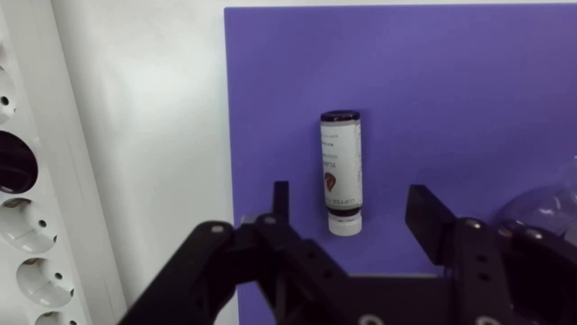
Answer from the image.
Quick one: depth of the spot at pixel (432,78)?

202 millimetres

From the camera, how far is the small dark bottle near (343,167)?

205 millimetres

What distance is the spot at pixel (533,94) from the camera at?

201 millimetres

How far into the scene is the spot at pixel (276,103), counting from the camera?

212 millimetres

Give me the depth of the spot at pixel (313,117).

213 millimetres

